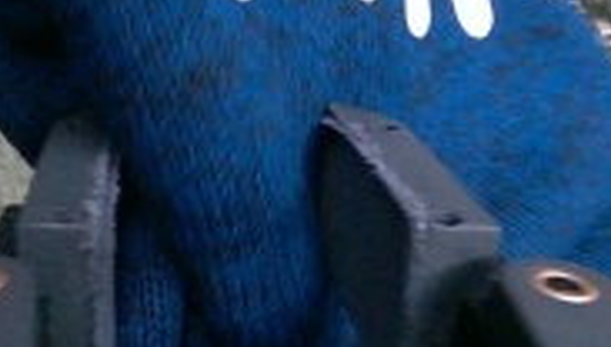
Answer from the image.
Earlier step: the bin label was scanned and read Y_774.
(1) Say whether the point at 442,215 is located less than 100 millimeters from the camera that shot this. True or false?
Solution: true
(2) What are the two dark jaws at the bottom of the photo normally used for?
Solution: gripping and holding things
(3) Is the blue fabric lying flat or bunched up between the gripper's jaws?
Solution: bunched up
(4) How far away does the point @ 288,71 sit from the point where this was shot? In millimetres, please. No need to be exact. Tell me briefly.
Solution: Close to 101 millimeters.
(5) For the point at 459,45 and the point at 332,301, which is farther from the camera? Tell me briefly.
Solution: The point at 459,45, by depth.
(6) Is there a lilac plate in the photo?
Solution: No, there is no lilac plate in view.
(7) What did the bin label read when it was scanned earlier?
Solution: The bin label read Y_774.
